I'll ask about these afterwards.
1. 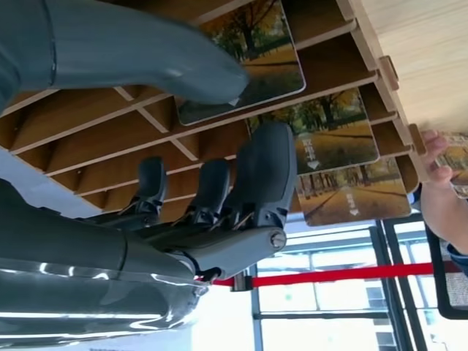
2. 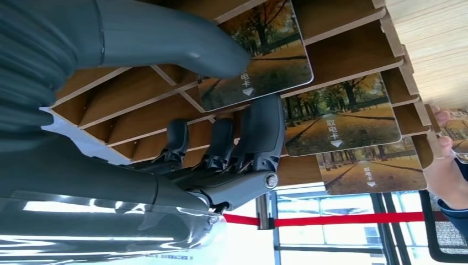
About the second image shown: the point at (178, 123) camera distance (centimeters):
16.2
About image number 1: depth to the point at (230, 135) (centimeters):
18.5
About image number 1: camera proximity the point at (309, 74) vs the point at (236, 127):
point at (309, 74)
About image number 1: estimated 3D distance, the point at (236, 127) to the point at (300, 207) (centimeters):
6.4
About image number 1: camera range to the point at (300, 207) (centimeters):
20.4
